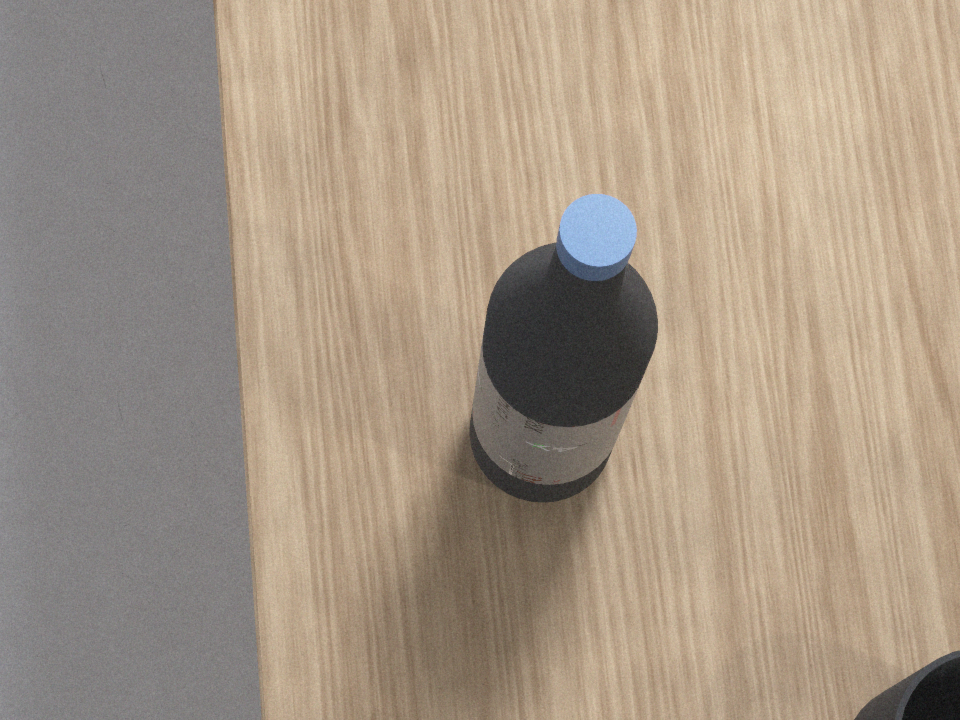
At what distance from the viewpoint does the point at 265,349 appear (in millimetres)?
1093

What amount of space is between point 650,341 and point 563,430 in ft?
0.215

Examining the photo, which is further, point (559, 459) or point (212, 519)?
point (212, 519)

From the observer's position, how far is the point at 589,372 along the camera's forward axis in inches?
34.70

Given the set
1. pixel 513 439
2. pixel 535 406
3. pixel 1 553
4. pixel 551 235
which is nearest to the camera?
pixel 535 406

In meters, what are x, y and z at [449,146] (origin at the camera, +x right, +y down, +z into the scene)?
(-0.017, -0.117, 1.132)

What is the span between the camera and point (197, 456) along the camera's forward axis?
1988mm

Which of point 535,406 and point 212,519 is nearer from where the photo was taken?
point 535,406

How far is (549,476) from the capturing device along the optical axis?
1021mm

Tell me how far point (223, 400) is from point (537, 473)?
102.6 cm

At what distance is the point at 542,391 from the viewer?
894 mm

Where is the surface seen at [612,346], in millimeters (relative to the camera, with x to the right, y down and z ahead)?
(56, -6, 874)

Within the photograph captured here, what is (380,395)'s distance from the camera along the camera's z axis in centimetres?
108.8

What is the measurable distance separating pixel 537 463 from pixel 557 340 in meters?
0.144

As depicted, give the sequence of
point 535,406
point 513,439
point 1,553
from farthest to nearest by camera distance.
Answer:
1. point 1,553
2. point 513,439
3. point 535,406

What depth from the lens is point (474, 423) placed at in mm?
1039

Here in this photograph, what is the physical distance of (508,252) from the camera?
1.115 meters

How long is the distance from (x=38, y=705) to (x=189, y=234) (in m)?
0.482

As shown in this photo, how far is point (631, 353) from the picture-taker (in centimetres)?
88.8

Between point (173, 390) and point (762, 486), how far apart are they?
1026 millimetres

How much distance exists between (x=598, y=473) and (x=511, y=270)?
19.6 cm

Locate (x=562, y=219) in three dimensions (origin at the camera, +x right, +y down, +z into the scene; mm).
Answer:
(32, -54, 799)
